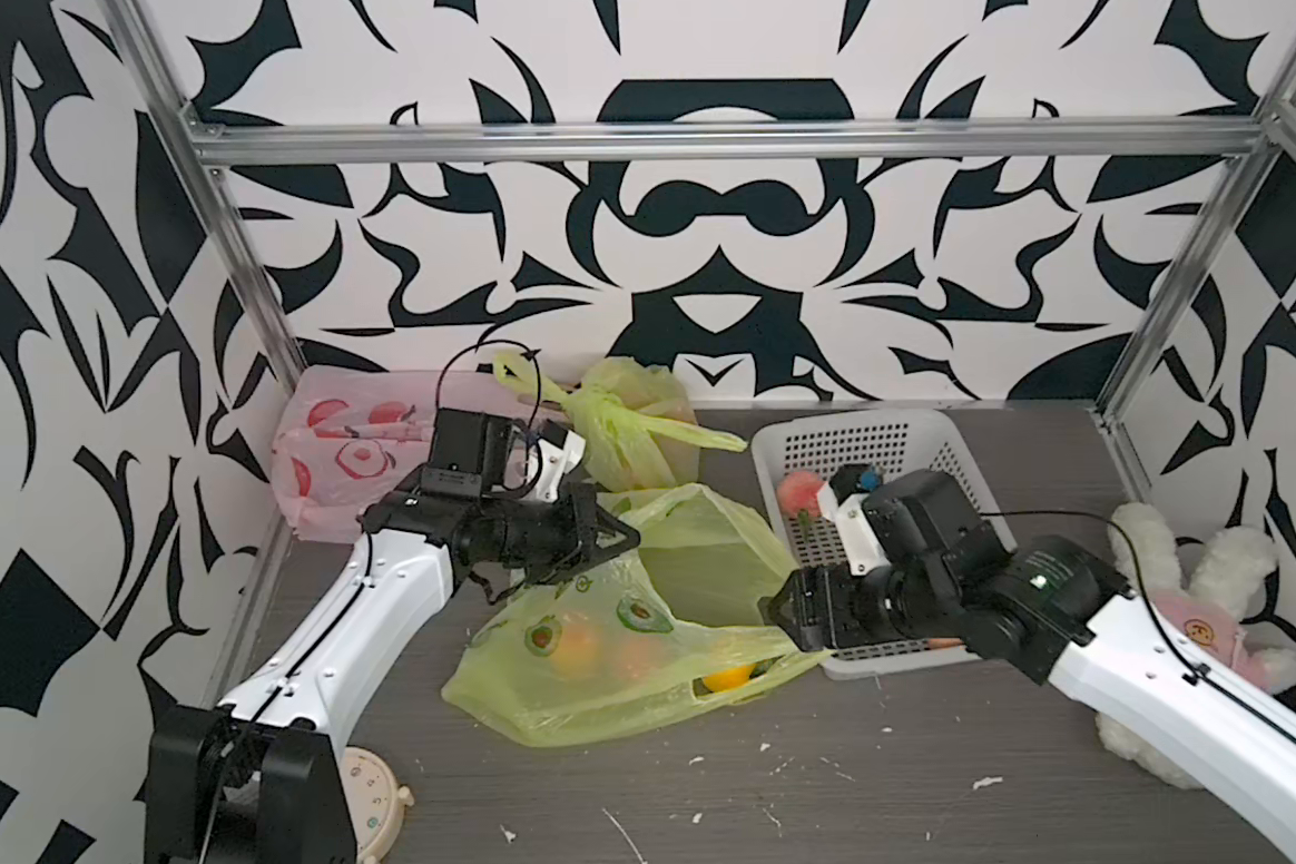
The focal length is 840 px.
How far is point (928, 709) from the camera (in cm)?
94.1
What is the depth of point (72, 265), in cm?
79.0
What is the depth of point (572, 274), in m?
1.103
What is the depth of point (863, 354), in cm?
121.3
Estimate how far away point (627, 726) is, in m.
0.832
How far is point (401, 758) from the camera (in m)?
0.898
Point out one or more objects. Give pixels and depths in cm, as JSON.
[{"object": "aluminium frame bar", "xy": [590, 141], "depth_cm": 95.9}]
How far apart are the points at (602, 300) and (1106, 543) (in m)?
0.701
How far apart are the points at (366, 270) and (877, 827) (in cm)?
90.2
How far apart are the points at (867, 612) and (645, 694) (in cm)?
26.6
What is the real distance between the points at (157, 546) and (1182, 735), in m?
0.966
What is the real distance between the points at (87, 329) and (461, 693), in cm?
51.0
